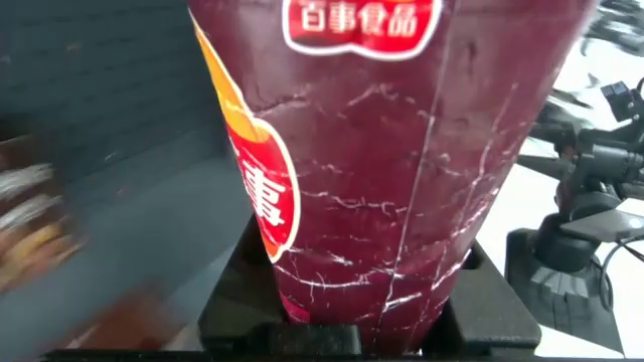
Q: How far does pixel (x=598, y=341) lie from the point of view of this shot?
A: 41.8 cm
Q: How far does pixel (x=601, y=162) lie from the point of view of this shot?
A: 36.2 cm
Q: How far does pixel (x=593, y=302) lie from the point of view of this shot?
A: 45.3 cm
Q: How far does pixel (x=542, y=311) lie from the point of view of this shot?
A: 44.1 cm
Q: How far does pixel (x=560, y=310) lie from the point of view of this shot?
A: 44.3 cm
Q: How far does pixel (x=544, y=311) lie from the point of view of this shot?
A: 44.1 cm
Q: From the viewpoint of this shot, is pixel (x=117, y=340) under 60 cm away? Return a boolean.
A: true
